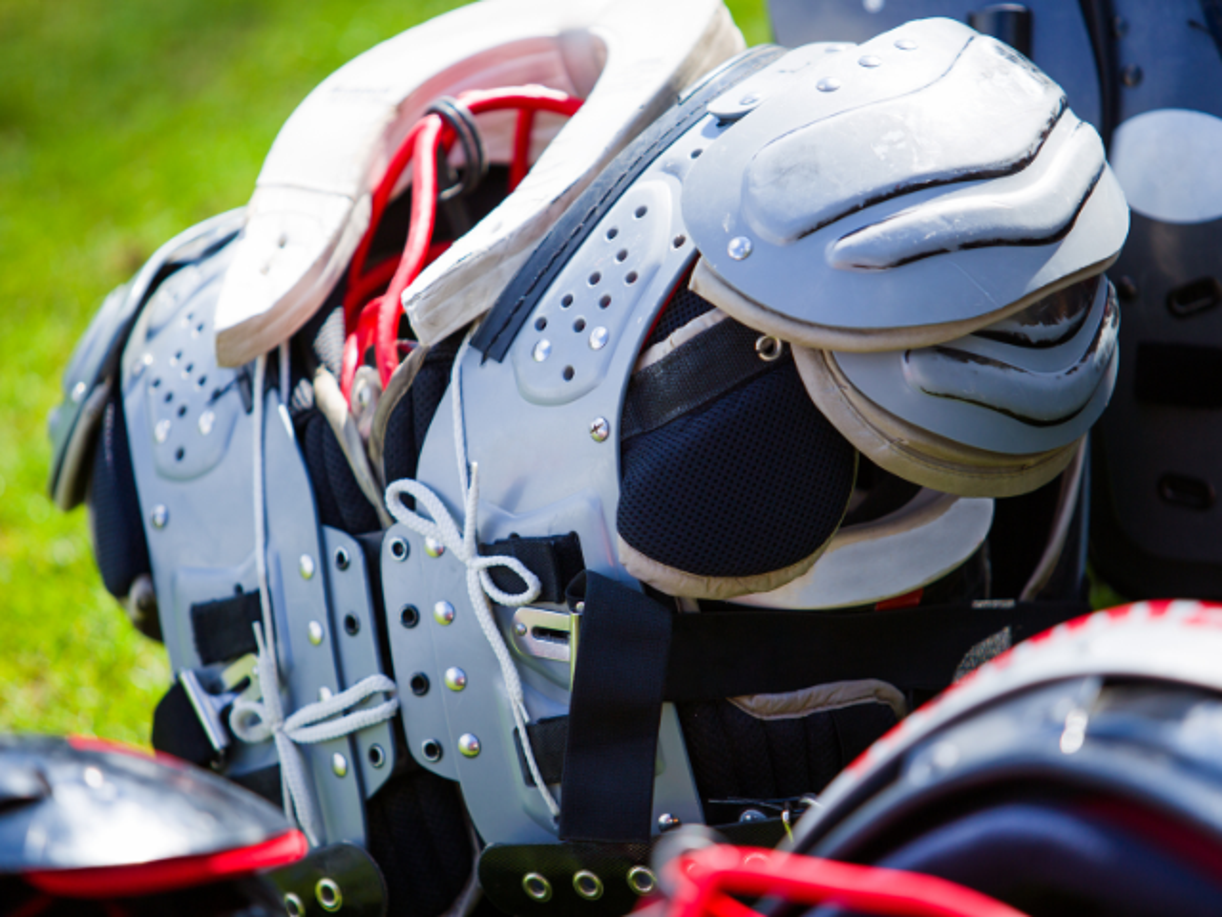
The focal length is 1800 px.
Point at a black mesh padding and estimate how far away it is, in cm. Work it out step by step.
Pixel: (737, 482)
Endpoints: (619, 528), (846, 440)
Size in pixels = √((846 − 619)² + (528 − 440)²) = 243 px
Real size ≈ 9.5 cm
Depth = focal length × real size ÷ size in pixels = 1800 × 9.5 ÷ 243 = 70.4 cm
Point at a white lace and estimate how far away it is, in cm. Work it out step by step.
Pixel: (268, 675)
Endpoints: (256, 362), (317, 843)
Size in pixels = √((317 − 256)² + (843 − 362)²) = 485 px
Real size ≈ 22.1 cm
Depth = focal length × real size ÷ size in pixels = 1800 × 22.1 ÷ 485 = 82.0 cm
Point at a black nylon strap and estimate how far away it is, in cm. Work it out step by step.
Pixel: (615, 715)
Endpoints: (604, 839), (627, 587)
Size in pixels = √((627 − 604)² + (839 − 587)²) = 253 px
Real size ≈ 10.2 cm
Depth = focal length × real size ÷ size in pixels = 1800 × 10.2 ÷ 253 = 72.6 cm
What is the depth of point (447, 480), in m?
0.769
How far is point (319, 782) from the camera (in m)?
0.823
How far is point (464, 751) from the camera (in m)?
0.773
